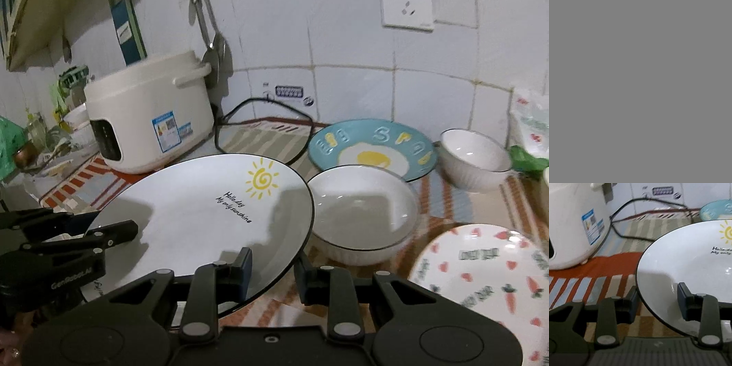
Operator: Determine the distance from point (662, 223) to the white rice cooker at (560, 219). Measure in inches.
Robot: 10.7 inches
Operator: The white rice cooker at (560, 219) closer than 7.2 inches to the lens? Write 1 for yes and 0 for no.
Robot: 0
Operator: Estimate how far from the lens point (617, 204) is. Measure in inches.
Robot: 20.7 inches
Operator: From where the camera is, is point (686, 271) the more distant one compared to point (661, 331)? Write 1 for yes and 0 for no.
Robot: 0
Operator: How far is point (686, 271) away from point (579, 266) in inches?
Robot: 10.7 inches
Operator: Need depth of point (662, 223) from the camera. Measure in inches.
Robot: 18.1 inches
